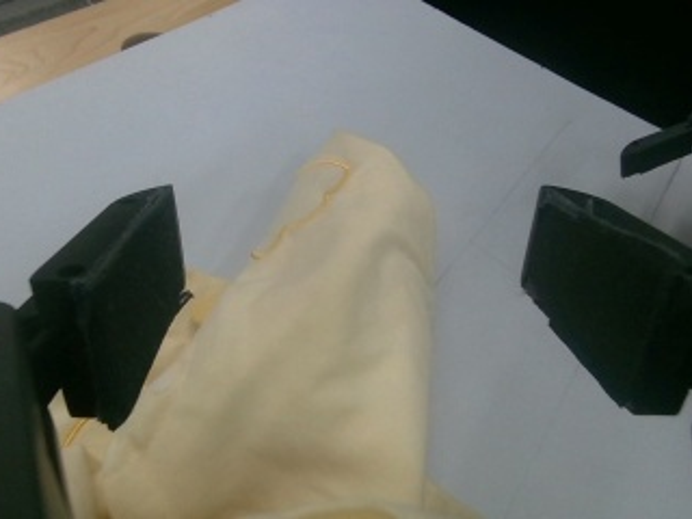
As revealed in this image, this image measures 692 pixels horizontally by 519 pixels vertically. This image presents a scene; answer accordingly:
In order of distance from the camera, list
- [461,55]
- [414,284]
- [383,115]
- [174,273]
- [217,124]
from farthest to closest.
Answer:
[461,55]
[383,115]
[217,124]
[414,284]
[174,273]

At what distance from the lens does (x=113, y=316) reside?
0.074 meters

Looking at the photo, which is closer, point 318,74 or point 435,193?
point 435,193

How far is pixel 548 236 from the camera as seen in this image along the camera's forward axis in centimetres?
9.9

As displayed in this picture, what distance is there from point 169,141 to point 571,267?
0.285 metres

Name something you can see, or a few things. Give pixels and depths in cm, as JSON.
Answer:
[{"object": "cloth", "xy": [331, 323], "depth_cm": 17.4}]

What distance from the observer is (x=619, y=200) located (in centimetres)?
36.6

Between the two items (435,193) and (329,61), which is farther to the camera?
(329,61)

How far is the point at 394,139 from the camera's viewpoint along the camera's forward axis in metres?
0.358

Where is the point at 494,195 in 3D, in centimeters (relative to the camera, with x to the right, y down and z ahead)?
(10.7, -4.6, 34.4)

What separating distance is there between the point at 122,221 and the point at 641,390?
94 mm

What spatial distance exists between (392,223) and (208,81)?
232 mm

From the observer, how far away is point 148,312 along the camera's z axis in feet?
0.285

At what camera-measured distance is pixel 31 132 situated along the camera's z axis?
29.3 centimetres

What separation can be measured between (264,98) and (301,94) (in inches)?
1.18

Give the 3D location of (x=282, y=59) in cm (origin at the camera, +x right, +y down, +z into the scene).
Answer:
(-5.4, -16.7, 38.9)

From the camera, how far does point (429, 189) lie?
33.4 cm

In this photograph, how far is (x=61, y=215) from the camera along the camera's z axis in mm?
263
